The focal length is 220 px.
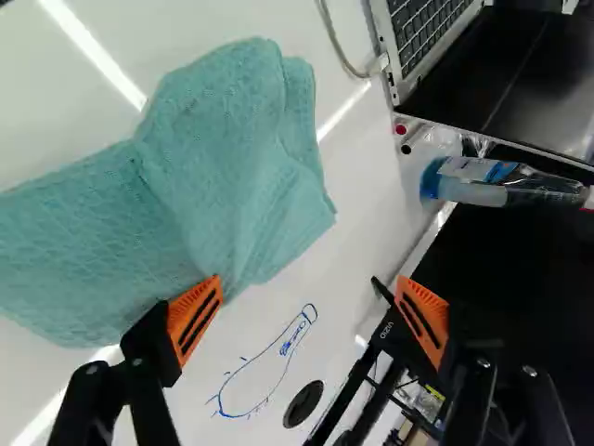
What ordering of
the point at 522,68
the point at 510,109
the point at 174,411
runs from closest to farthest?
1. the point at 174,411
2. the point at 510,109
3. the point at 522,68

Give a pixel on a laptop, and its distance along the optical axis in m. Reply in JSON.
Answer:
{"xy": [422, 38], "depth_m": 0.275}

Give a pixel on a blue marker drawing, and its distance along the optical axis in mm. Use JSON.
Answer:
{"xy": [264, 368], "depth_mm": 289}

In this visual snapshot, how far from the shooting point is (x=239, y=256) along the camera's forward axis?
7.09 inches

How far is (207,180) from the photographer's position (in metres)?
0.148

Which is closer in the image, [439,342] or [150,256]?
[439,342]

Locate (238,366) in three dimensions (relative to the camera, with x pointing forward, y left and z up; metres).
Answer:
(0.258, 0.079, -0.157)

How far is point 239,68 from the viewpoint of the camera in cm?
14.0

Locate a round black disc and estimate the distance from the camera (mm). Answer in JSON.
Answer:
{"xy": [304, 403], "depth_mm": 375}

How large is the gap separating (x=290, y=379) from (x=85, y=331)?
0.914 feet

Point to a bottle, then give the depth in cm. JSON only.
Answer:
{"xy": [501, 182], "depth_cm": 33.9}

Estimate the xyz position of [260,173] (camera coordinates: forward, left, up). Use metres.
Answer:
(0.175, 0.036, 0.046)

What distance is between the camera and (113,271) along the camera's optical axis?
133 millimetres

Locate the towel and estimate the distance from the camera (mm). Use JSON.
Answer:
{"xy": [233, 167], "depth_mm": 156}

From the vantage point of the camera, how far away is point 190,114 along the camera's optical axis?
0.442 feet

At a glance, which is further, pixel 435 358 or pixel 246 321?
pixel 246 321

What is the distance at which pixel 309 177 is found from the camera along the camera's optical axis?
0.703ft

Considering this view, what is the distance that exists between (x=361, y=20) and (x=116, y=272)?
0.309 m

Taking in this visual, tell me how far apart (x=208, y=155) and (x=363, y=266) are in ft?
0.993

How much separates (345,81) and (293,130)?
0.316 feet

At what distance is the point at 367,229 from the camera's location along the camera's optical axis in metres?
0.350

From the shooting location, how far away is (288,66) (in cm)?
17.3
